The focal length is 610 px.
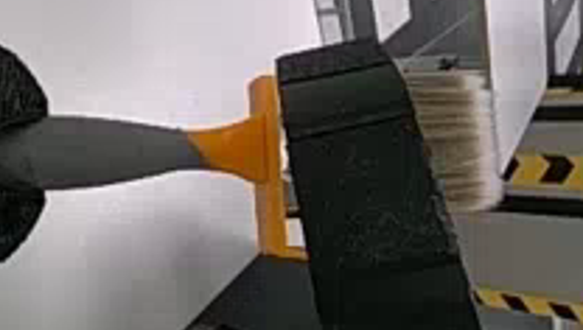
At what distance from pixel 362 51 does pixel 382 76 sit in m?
0.011

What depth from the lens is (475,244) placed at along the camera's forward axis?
8.831 ft

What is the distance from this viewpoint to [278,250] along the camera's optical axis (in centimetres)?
20.2

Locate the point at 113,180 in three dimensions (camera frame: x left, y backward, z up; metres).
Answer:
(0.056, -0.186, -0.005)

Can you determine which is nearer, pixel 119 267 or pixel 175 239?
pixel 119 267

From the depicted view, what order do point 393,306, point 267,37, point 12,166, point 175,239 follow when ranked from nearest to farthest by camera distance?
point 393,306
point 12,166
point 175,239
point 267,37

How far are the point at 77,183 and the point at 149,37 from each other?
23.8 cm

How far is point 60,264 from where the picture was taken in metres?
0.343

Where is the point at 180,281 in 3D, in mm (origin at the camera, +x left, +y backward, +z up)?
(81, -435, -84)

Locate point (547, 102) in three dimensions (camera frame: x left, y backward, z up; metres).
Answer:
(-1.099, -2.739, 0.275)

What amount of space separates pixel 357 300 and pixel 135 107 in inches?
11.15

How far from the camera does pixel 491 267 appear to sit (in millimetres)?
2692

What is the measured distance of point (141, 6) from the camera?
0.390 m

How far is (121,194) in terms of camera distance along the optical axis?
38.3cm

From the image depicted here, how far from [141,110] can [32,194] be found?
224 millimetres

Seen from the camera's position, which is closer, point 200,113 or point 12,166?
point 12,166

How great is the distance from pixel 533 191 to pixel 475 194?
236.3cm

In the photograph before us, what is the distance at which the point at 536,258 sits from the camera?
258.5 cm

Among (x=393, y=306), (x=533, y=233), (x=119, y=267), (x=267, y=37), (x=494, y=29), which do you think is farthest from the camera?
(x=533, y=233)

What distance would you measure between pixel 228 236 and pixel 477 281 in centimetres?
245.9

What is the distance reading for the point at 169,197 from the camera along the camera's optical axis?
422mm

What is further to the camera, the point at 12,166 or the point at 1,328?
the point at 1,328

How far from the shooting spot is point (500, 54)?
125.2 centimetres
